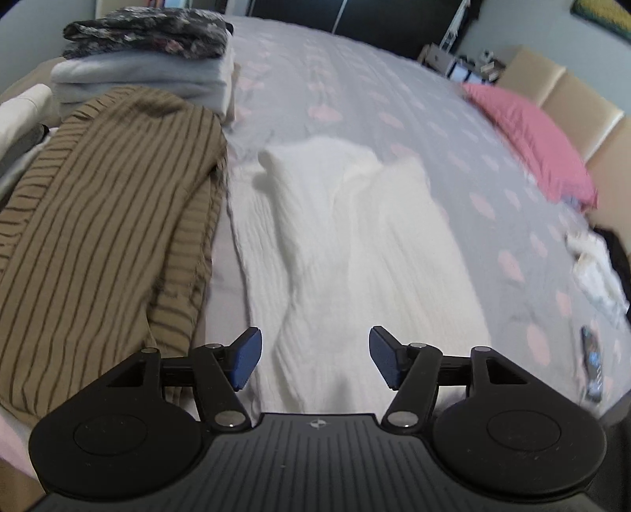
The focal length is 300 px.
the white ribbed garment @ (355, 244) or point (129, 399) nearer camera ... Point (129, 399).
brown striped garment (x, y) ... (103, 236)
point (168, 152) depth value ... 23 centimeters.
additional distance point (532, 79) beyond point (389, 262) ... 82 centimeters.
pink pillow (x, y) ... (532, 138)
